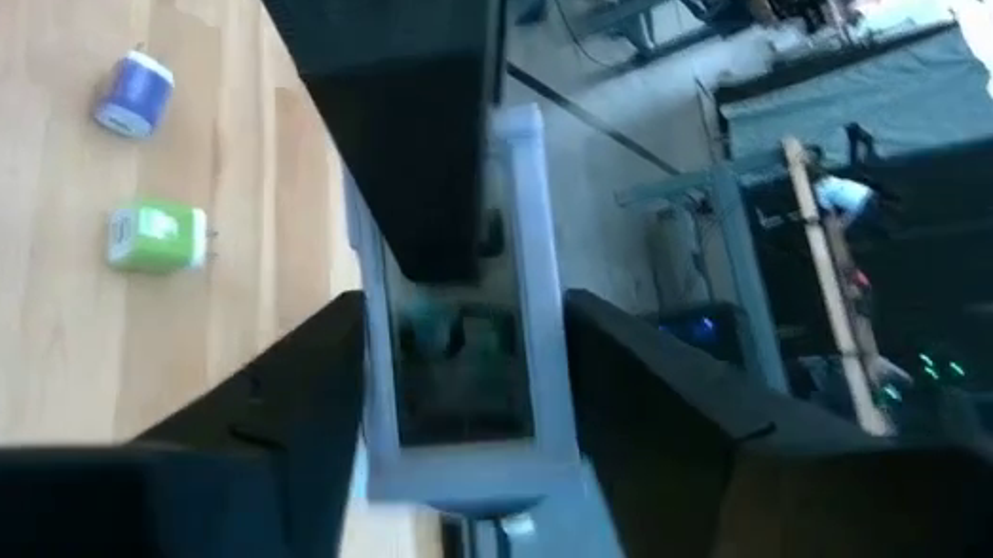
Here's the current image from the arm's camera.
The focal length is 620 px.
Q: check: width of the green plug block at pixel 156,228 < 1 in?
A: nope
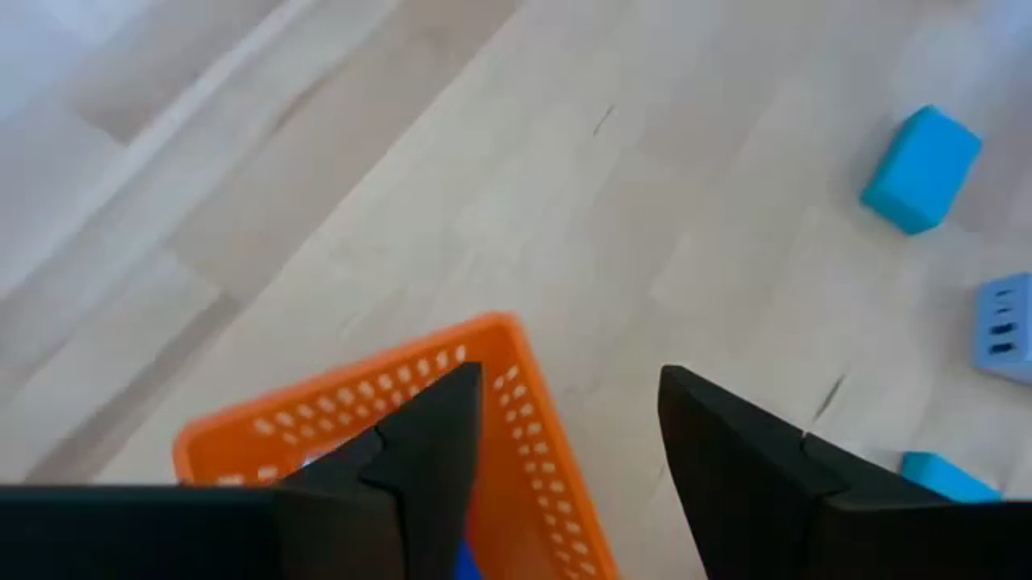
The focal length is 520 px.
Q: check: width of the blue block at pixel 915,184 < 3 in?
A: yep
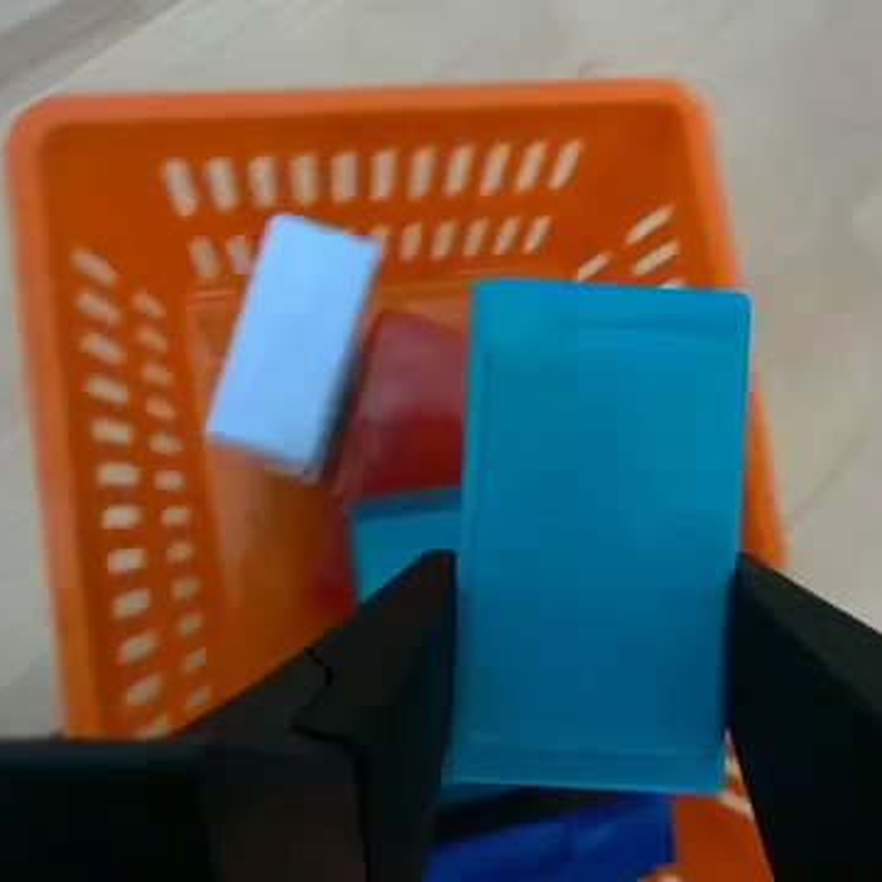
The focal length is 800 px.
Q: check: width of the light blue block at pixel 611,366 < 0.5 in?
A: nope
